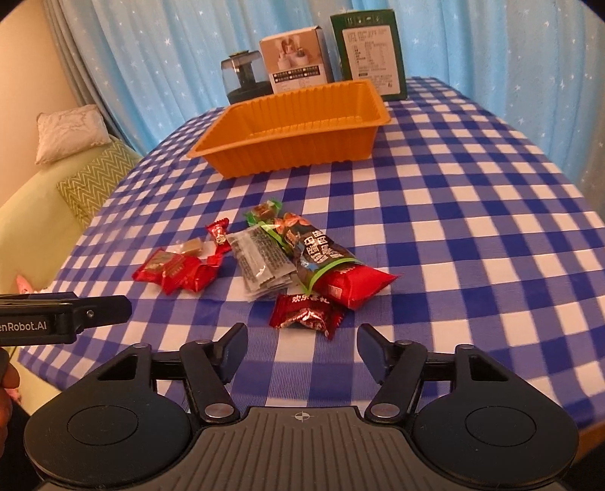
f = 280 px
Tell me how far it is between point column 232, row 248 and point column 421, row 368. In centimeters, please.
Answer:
21.7 centimeters
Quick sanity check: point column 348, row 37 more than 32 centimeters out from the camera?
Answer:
yep
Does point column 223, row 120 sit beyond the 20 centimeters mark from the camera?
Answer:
yep
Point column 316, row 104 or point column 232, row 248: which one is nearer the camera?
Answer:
point column 232, row 248
